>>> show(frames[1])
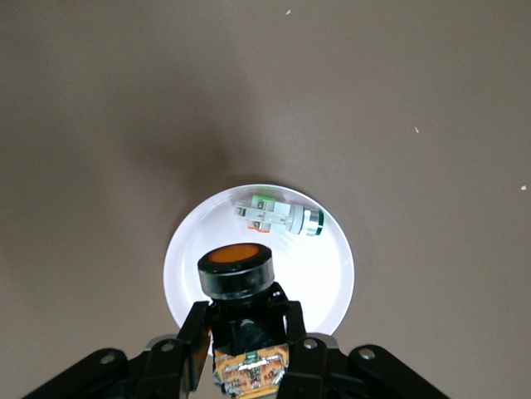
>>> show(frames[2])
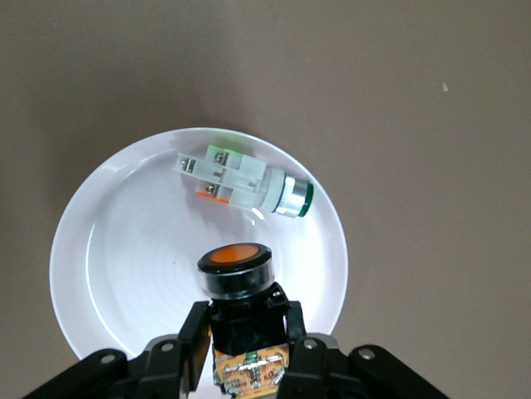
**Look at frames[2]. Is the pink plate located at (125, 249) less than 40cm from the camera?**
yes

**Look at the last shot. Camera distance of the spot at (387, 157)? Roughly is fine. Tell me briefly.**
Close to 23cm.

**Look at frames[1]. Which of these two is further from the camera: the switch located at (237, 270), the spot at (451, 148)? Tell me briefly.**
The spot at (451, 148) is farther.

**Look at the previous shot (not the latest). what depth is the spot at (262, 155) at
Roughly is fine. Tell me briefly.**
The camera is 31cm from the spot at (262, 155).

